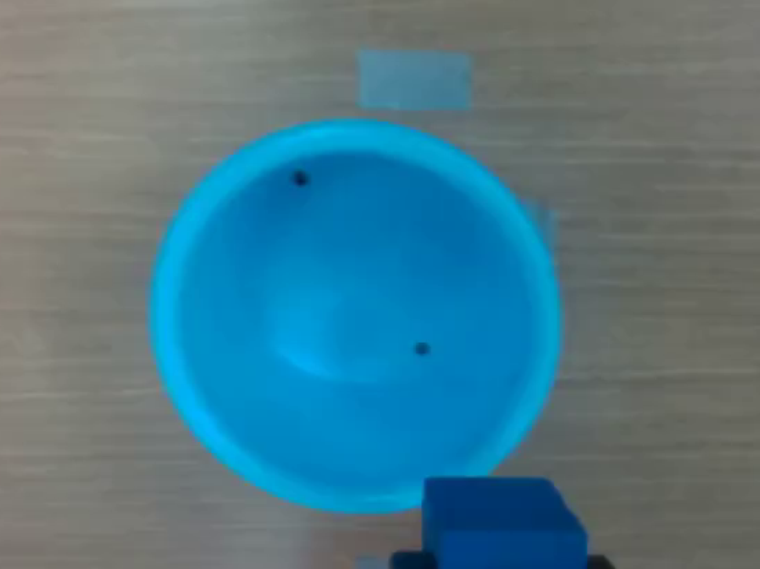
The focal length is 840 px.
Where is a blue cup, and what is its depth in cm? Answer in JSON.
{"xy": [355, 308], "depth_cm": 27.3}
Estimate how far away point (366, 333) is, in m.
0.275
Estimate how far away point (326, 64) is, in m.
0.257
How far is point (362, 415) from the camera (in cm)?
25.8
